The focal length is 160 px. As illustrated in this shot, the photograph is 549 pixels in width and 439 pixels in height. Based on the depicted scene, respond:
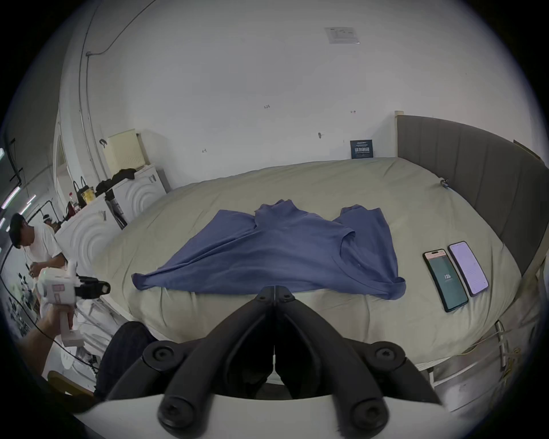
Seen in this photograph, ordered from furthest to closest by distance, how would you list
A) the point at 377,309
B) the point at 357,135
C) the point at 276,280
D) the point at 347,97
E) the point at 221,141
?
the point at 221,141 > the point at 357,135 > the point at 347,97 > the point at 276,280 > the point at 377,309

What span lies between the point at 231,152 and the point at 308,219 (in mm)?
1069

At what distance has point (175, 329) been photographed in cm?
27.6

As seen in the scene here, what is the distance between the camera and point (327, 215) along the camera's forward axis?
1.653ft

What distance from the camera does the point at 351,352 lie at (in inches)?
1.72

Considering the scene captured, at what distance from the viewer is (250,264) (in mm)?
388

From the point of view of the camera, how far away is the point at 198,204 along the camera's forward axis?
0.855 metres

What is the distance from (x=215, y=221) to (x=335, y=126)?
1.027 m

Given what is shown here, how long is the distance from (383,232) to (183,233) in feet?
2.362

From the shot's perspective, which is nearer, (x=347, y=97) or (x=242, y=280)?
(x=242, y=280)

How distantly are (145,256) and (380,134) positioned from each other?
1609mm

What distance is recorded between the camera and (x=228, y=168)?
1.344 meters

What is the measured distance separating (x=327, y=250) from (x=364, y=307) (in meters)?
0.162

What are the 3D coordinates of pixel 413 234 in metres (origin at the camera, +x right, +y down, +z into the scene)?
(0.381, 0.041, 0.336)

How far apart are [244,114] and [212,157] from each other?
0.473 m

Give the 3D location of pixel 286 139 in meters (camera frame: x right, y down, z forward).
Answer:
(0.092, -0.601, 1.125)

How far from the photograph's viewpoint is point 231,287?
34.5 centimetres

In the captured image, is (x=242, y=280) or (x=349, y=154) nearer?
(x=242, y=280)

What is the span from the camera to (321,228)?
17.32 inches

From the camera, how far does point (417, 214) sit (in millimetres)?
380

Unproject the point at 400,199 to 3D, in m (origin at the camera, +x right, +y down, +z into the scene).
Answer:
(0.445, -0.072, 0.460)

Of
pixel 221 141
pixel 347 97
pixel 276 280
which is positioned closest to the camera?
pixel 276 280

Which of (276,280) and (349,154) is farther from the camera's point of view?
(349,154)
